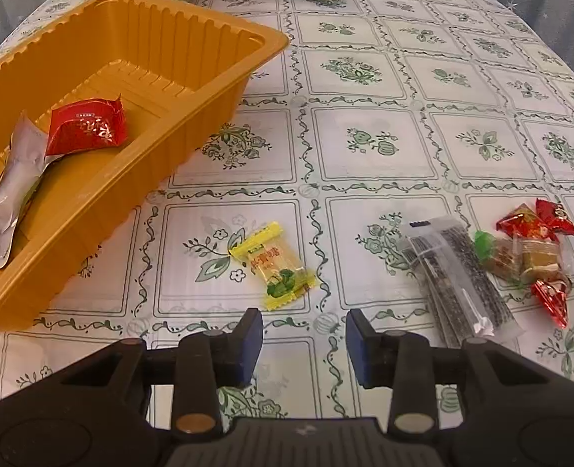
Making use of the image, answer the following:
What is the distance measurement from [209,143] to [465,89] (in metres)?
0.240

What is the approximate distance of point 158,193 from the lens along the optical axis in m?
0.233

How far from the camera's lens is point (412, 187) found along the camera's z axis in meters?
0.241

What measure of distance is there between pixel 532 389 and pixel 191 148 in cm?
22.8

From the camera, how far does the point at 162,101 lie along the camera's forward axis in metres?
0.275

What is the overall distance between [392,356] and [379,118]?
0.729 feet

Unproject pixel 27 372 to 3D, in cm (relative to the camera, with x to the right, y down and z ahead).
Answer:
(-14.8, 7.9, 16.3)

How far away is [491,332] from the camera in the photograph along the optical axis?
6.58 inches

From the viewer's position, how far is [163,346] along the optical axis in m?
0.181

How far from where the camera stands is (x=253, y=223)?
222mm

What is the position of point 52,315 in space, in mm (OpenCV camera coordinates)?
(-138, 48, 184)

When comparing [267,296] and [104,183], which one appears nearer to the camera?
[104,183]

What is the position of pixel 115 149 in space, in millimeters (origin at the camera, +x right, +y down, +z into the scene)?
(-125, -60, 246)

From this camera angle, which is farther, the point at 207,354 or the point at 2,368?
the point at 2,368

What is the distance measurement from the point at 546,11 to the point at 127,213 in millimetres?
869

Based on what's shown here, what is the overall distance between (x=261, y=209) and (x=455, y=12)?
431 millimetres

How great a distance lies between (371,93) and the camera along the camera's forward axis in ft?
0.954

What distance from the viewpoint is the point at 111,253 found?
208 mm

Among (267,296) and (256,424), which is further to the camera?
(267,296)

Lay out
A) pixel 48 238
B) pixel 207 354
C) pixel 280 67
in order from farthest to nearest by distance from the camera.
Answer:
pixel 280 67, pixel 48 238, pixel 207 354

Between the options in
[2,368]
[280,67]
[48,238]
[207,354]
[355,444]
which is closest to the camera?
[355,444]

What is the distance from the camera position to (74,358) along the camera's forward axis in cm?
17.2

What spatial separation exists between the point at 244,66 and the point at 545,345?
0.247 m
